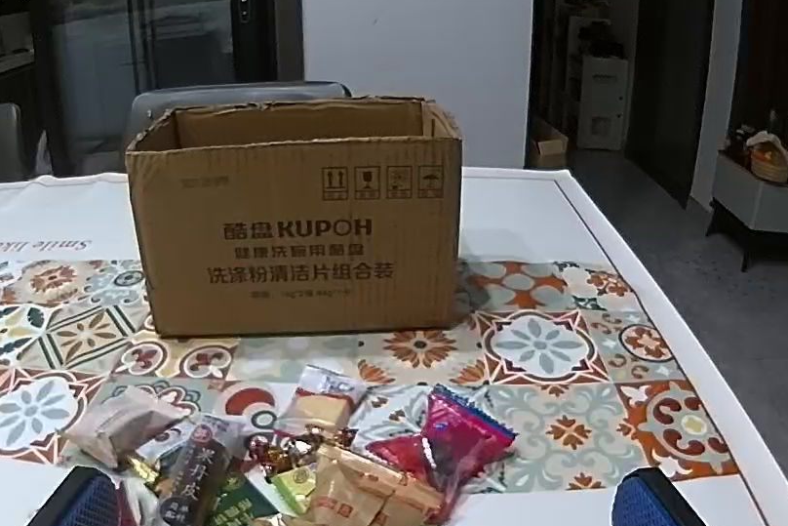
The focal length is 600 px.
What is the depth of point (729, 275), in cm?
208.5
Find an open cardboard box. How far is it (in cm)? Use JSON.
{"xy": [296, 225], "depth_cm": 41.3}
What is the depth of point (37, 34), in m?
1.55
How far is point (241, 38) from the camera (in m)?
1.55
